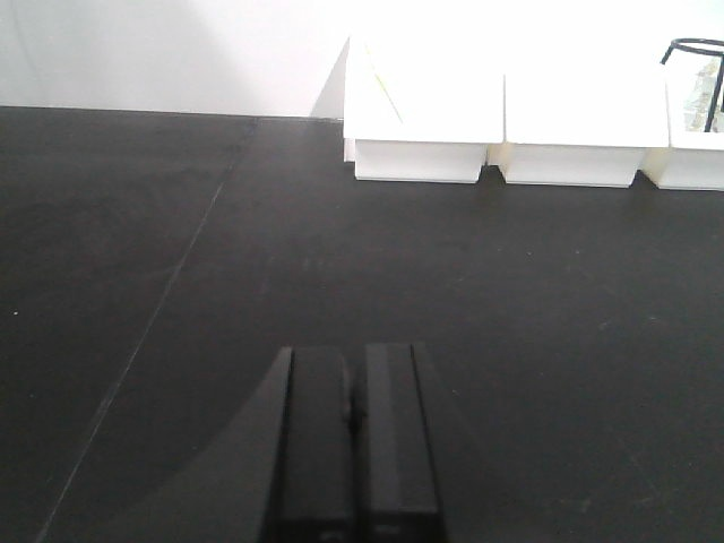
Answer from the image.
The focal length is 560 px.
Relative to the camera, pixel (122, 316) sits at a depth of 37.6 centimetres.
Relative to the camera, pixel (695, 359) sits at a depth of 35.5 centimetres.
Relative to the camera, pixel (529, 429) sits at a depth of 30.2 centimetres.
Relative to the camera, pixel (48, 68) sits at a depth of 74.1 centimetres.
Relative to the camera, pixel (675, 437) sits at a depth of 30.1 centimetres.
